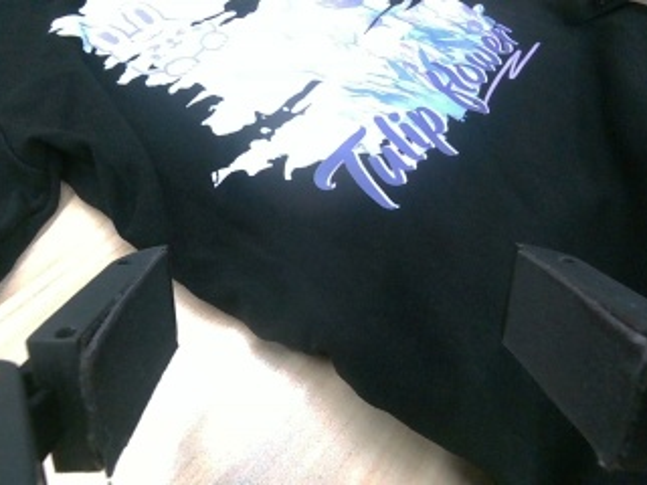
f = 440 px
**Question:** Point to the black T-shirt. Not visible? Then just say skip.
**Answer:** [435, 263]

